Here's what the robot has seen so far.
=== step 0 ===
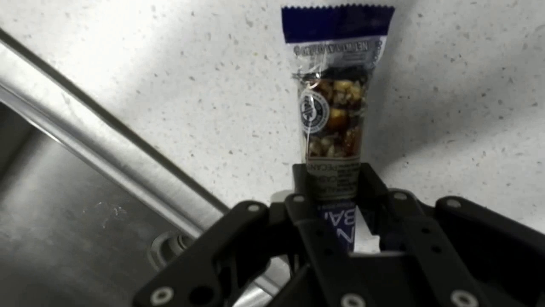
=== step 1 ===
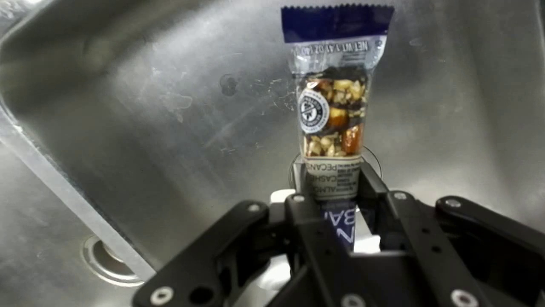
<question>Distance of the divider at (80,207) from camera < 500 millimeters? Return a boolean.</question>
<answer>true</answer>
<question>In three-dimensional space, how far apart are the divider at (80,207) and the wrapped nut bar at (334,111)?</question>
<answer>252 millimeters</answer>
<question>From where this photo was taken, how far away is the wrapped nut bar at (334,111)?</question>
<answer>138 millimeters</answer>
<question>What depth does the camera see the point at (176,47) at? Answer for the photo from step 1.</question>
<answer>326 millimeters</answer>
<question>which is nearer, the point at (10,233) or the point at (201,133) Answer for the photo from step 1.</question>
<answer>the point at (201,133)</answer>
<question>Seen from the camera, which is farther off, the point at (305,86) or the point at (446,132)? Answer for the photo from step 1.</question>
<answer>the point at (446,132)</answer>
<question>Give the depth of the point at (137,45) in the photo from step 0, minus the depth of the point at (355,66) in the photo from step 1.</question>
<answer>48 millimeters</answer>
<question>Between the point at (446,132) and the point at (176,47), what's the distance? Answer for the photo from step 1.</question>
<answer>303 millimeters</answer>
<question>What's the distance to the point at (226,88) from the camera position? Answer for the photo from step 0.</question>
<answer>187 millimeters</answer>
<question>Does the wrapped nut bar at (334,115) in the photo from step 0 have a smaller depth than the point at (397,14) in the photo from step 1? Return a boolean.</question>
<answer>true</answer>
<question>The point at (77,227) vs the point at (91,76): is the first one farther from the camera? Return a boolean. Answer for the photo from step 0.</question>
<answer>true</answer>
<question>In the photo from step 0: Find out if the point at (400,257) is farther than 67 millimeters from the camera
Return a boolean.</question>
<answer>true</answer>
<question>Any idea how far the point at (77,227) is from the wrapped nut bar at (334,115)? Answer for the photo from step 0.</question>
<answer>450 millimeters</answer>
